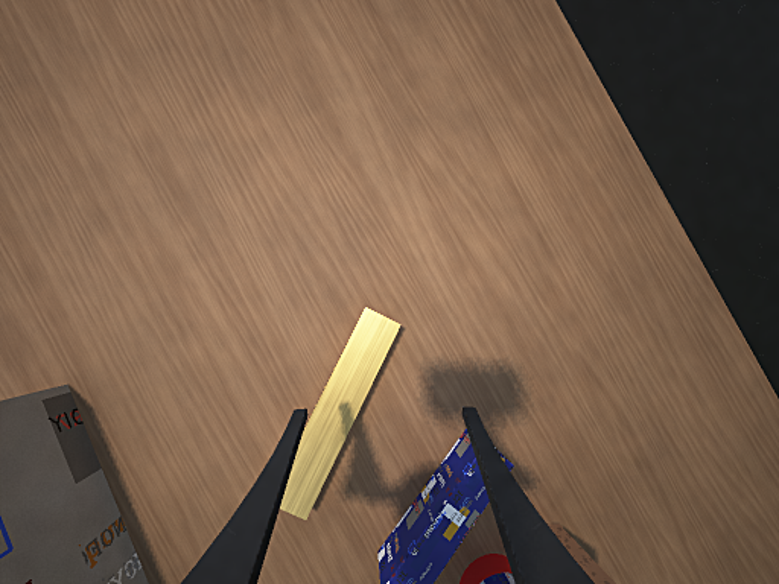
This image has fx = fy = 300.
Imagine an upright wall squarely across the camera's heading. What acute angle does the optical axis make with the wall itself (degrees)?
roughly 7 degrees

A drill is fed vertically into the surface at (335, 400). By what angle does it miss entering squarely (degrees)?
roughly 0 degrees

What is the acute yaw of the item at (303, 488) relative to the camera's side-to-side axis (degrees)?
roughly 64 degrees

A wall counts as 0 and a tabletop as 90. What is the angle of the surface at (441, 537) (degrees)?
roughly 90 degrees

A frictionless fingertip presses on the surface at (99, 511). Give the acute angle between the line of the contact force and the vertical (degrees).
roughly 90 degrees

